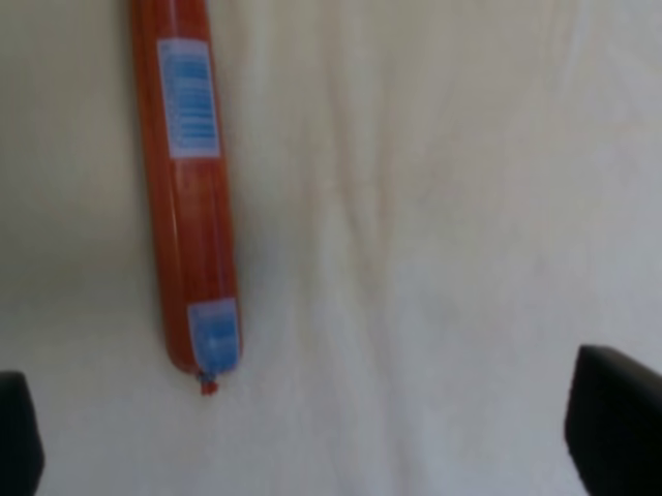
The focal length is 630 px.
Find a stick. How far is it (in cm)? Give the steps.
Location: (189, 208)
Opposite edges: (149, 199), (227, 191)
Apparent size = sqrt((227 - 149)^2 + (199 - 191)^2) = 78 px
Actual size: about 2.7 cm
Depth = focal length * actual size / apparent size = 630 * 2.7 / 78 = 21.8 cm
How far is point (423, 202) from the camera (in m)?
0.24
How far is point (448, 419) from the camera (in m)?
0.24
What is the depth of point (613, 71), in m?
0.25
